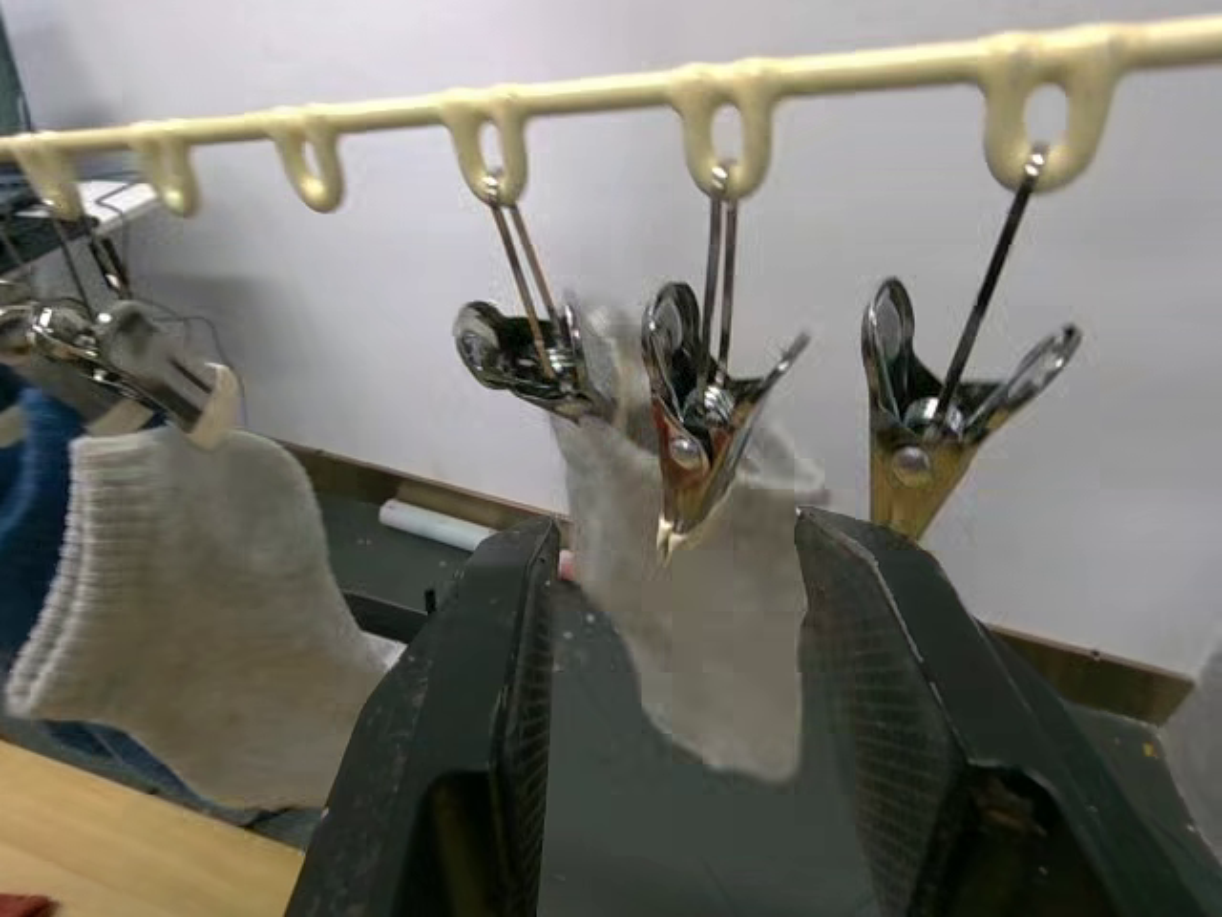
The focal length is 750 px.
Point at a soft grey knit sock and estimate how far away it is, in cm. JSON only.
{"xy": [197, 629], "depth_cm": 21.2}
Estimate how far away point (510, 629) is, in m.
0.073
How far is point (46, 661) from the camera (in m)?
0.179
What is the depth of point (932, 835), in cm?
6.4
